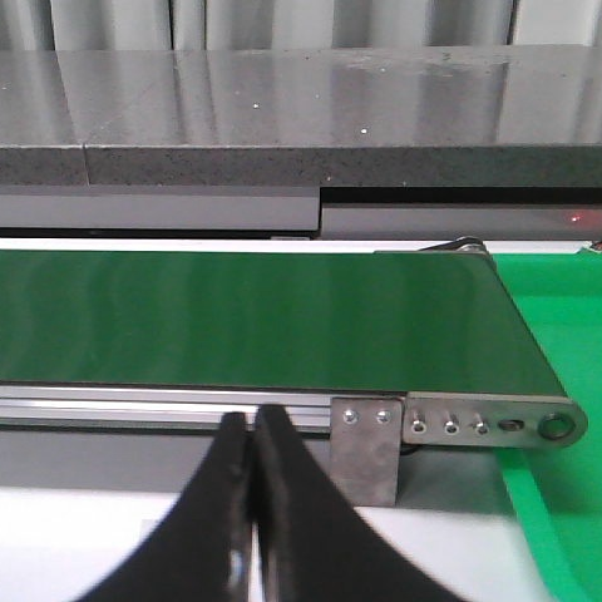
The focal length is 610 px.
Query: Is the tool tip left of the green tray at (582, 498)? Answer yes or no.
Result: Yes
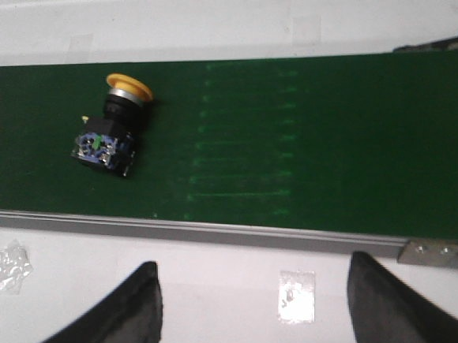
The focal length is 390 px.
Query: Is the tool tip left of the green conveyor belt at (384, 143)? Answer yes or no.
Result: Yes
